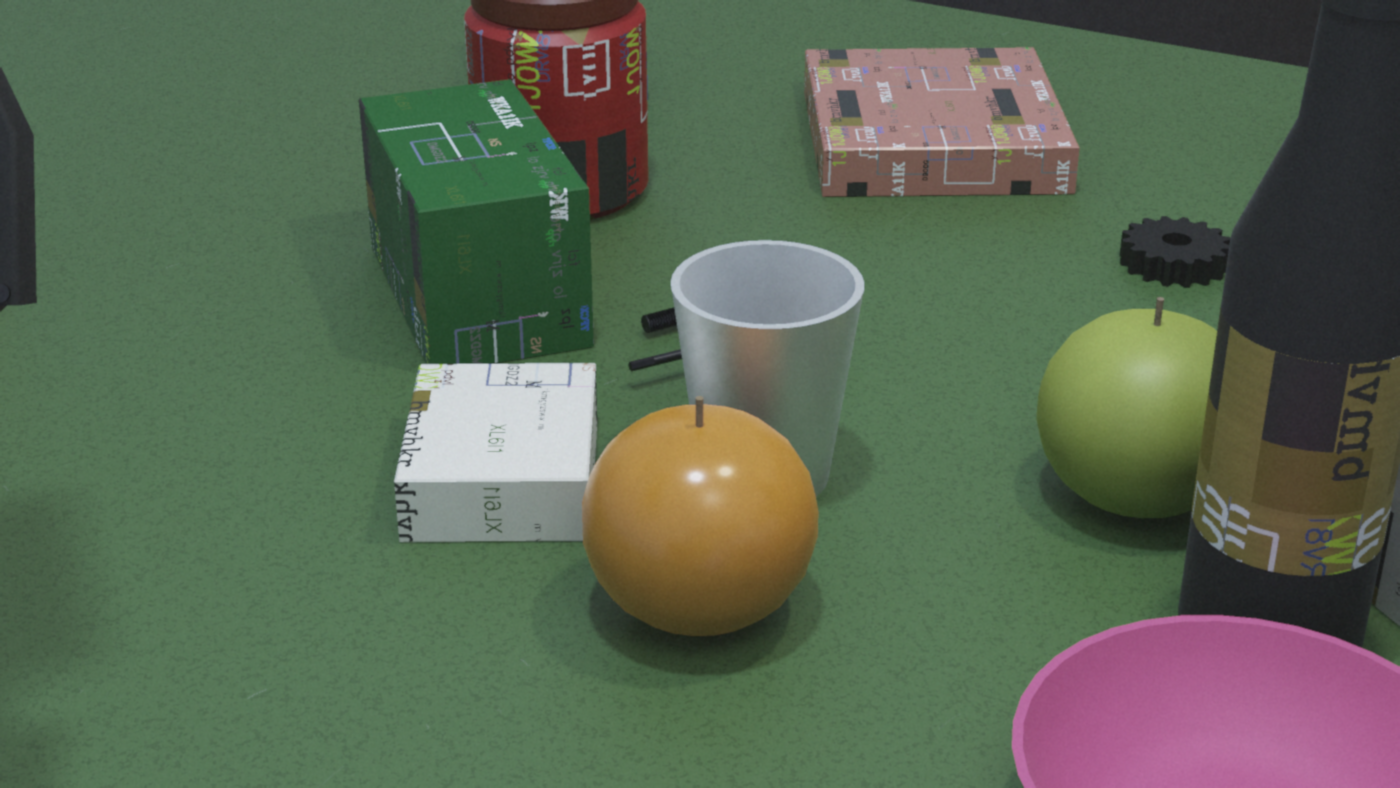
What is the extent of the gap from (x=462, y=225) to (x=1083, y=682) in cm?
31.6

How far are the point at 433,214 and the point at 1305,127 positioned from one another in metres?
0.34

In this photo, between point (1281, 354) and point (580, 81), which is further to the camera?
point (580, 81)

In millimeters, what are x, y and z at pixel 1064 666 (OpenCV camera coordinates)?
(108, 81, 610)

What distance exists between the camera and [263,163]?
1008 millimetres

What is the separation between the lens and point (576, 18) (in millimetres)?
898

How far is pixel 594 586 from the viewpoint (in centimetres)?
70.0

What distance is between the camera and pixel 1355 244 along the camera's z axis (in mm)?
584

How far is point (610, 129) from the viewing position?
928 millimetres

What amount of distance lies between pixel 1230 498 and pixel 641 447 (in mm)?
184

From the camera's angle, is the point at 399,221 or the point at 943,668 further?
the point at 399,221

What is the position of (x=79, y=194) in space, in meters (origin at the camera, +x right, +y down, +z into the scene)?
(-0.294, -0.095, 0.977)

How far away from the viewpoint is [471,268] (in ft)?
2.65

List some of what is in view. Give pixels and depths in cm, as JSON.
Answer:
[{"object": "gear", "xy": [1174, 251], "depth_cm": 89.5}]

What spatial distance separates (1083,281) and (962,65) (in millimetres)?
198

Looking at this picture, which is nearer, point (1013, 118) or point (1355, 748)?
point (1355, 748)

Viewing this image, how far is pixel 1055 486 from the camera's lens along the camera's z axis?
75.4cm

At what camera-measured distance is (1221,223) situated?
947 mm
